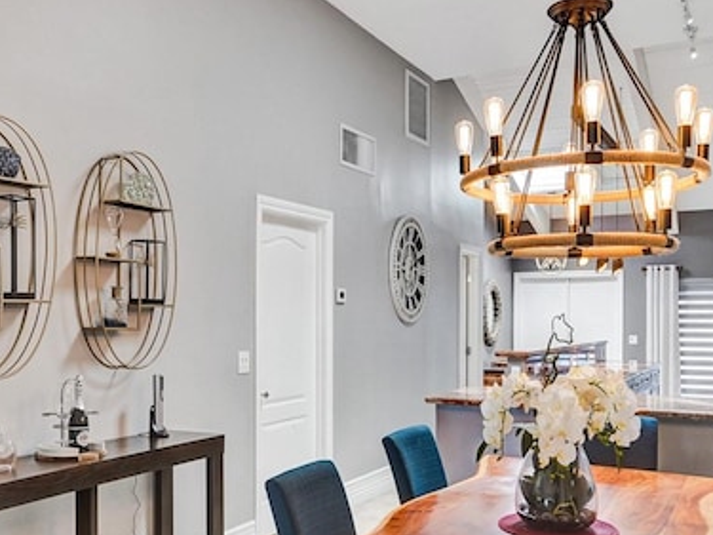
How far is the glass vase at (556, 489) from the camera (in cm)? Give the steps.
Edges: (579, 447), (578, 530)
Actual span ≈ 23.0 cm
Apparent span = √((579 - 578)² + (530 - 447)²) = 83 px
Focal length ≈ 780 px
Depth = focal length · actual span / apparent span = 780 · 23.0 / 83 = 216.1 cm
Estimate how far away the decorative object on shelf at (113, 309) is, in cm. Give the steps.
Edges: (114, 285), (115, 328)
Actual span ≈ 19.2 cm
Apparent span = √((115 - 114)² + (328 - 285)²) = 43 px
Depth = focal length · actual span / apparent span = 780 · 19.2 / 43 = 348.3 cm
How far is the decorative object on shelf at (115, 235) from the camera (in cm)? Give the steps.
Edges: (114, 205), (115, 258)
Actual span ≈ 23.9 cm
Apparent span = √((115 - 114)² + (258 - 205)²) = 53 px
Depth = focal length · actual span / apparent span = 780 · 23.9 / 53 = 351.7 cm
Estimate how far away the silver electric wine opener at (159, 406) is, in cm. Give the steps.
Edges: (155, 374), (159, 438)
Actual span ≈ 28.9 cm
Apparent span = √((159 - 155)² + (438 - 374)²) = 64 px
Depth = focal length · actual span / apparent span = 780 · 28.9 / 64 = 352.2 cm
